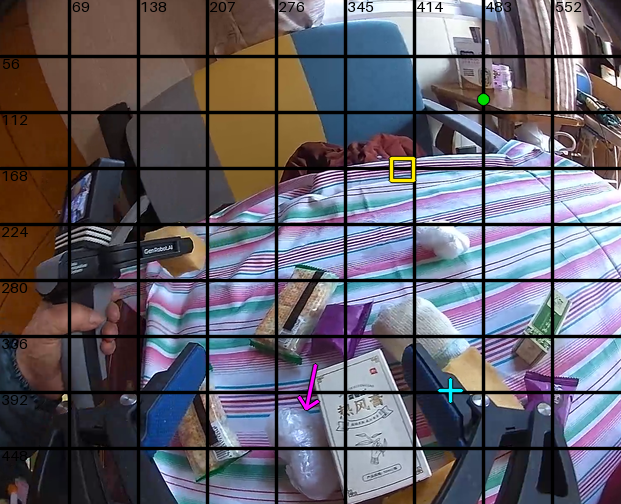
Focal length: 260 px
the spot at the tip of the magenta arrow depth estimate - 19.0 cm
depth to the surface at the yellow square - 39.2 cm
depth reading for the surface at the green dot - 63.8 cm
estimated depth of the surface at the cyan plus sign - 7.1 cm
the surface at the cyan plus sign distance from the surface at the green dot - 98.8 cm
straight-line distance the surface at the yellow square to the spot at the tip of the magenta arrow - 36.9 cm
